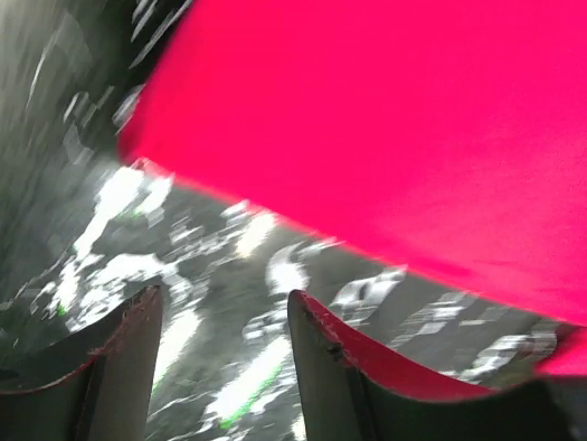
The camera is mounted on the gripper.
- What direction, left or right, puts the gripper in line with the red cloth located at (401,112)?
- Right.
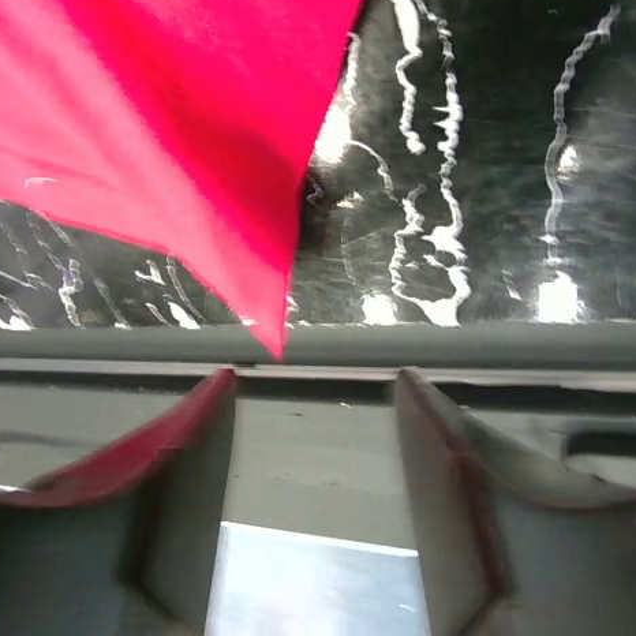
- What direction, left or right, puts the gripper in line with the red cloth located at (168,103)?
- Left.
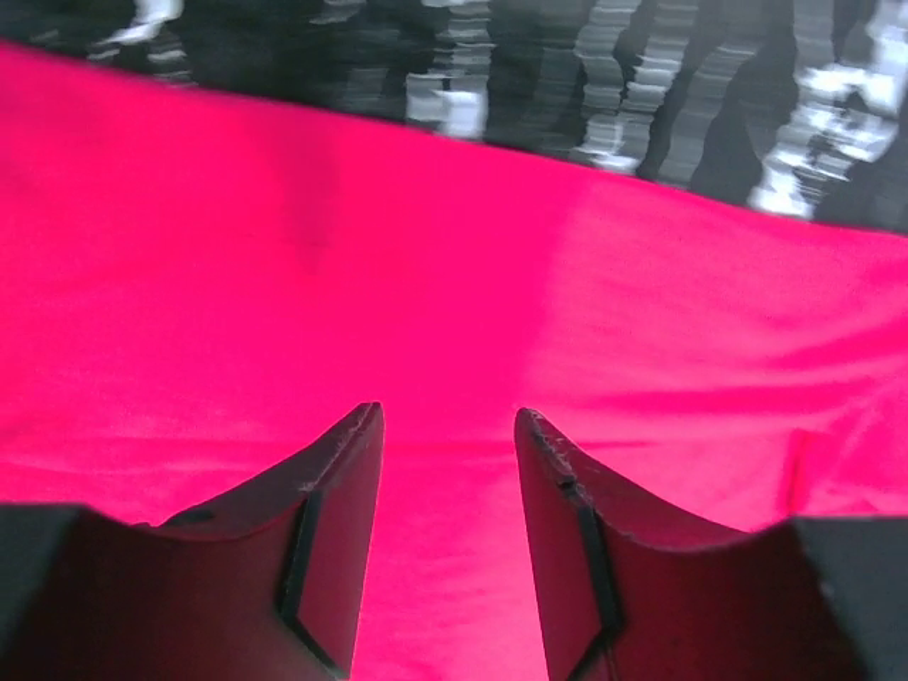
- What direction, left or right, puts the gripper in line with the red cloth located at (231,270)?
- Left.
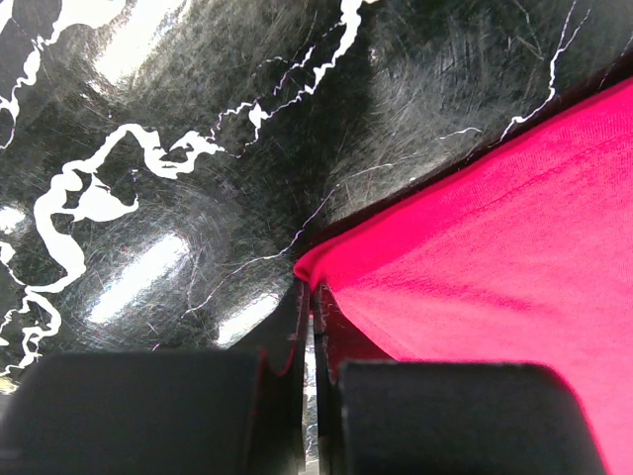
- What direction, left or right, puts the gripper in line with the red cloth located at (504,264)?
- Right.
